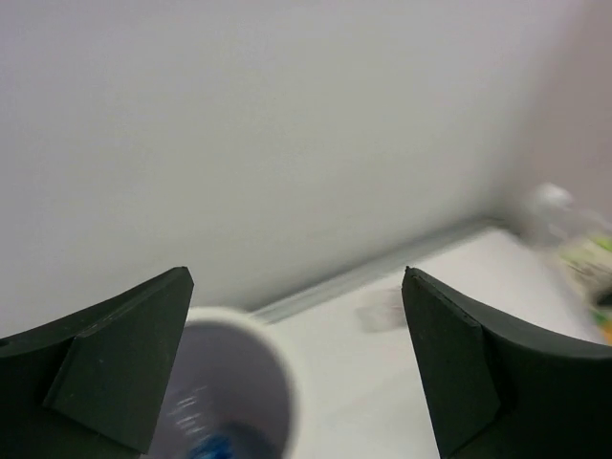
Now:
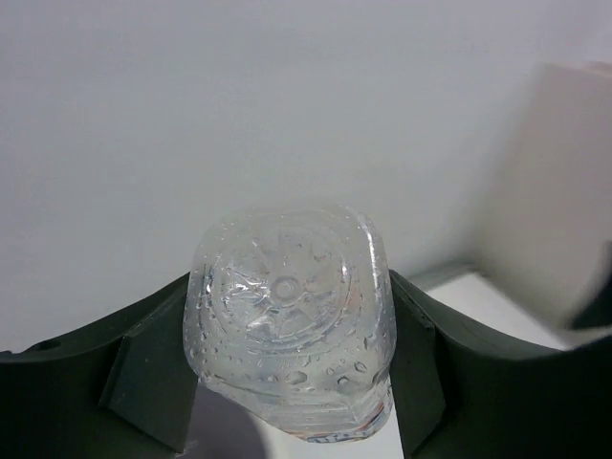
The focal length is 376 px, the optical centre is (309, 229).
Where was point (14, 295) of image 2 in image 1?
[31, 260]
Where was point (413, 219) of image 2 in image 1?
[430, 170]
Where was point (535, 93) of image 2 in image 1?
[565, 23]
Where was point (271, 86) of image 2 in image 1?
[275, 28]
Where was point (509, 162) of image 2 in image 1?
[533, 104]
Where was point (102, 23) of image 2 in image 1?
out of view
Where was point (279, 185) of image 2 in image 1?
[289, 137]
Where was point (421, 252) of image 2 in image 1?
[438, 205]
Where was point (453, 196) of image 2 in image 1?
[472, 144]
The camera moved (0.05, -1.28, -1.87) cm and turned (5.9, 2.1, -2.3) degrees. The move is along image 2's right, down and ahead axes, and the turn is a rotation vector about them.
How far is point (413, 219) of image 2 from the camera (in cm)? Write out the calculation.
Same point in image 1: (430, 170)
Lens distortion: small
With the camera's turn undone = (430, 170) rotated by (-5.9, -2.1, 2.3) degrees = (415, 214)
Parallax in y = 214 - 219 = -5 px, too small to triangulate
Depth by eye ≈ 89.4 cm
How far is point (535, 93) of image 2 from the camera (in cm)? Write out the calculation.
Same point in image 1: (565, 23)
Lens distortion: small
With the camera's turn undone = (565, 23) rotated by (-5.9, -2.1, 2.3) degrees = (541, 84)
Parallax in y = 84 - 93 = -9 px, too small to triangulate
Depth by eye ≈ 85.2 cm
